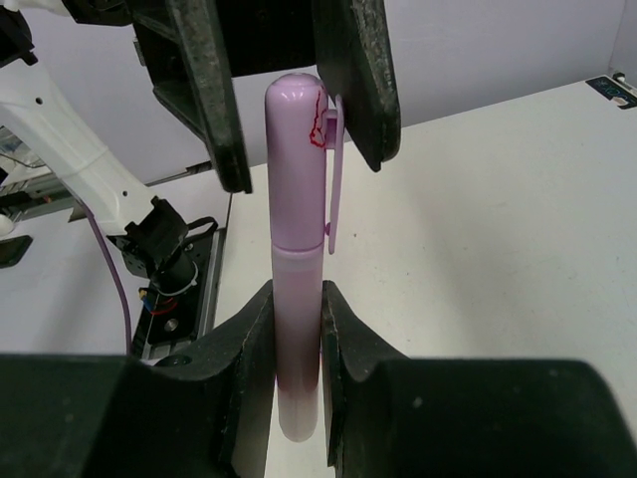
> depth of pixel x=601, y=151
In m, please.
0.560m
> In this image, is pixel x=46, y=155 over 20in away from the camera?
no
